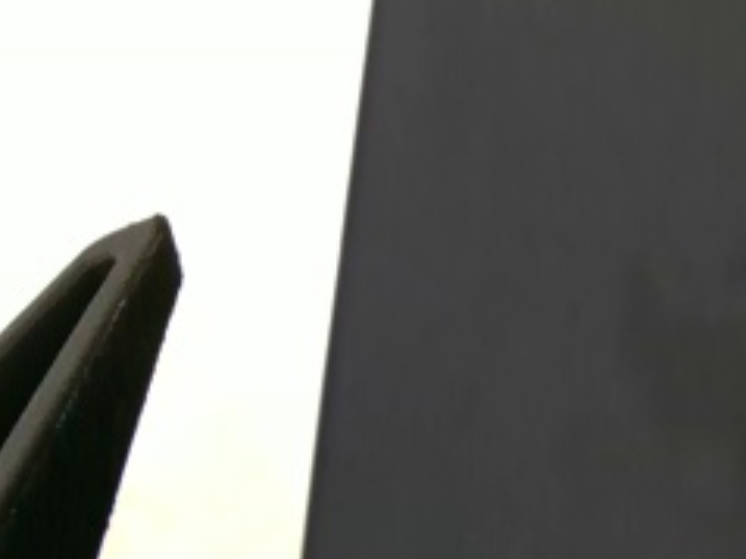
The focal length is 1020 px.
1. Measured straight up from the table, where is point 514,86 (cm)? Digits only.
0.0
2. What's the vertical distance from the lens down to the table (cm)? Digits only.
45.2
